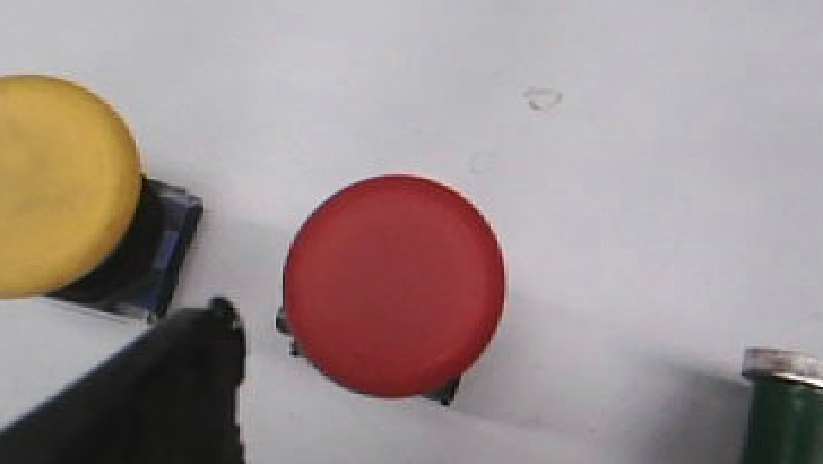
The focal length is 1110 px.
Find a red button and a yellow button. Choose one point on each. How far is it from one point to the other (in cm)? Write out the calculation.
Red button: at (396, 265), depth: about 19.3 cm
Yellow button: at (19, 177), depth: about 18.7 cm
Difference in the image plane: about 6.4 cm
Depth difference = 19.3 - 18.7 = 0.6 cm
Distance = sqrt(difference in the image plane^2 + depth difference^2) = sqrt(6.4^2 + 0.6^2) = 6.4 cm
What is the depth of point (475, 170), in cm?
27.6
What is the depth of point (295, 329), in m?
0.19
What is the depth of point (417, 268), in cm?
19.3
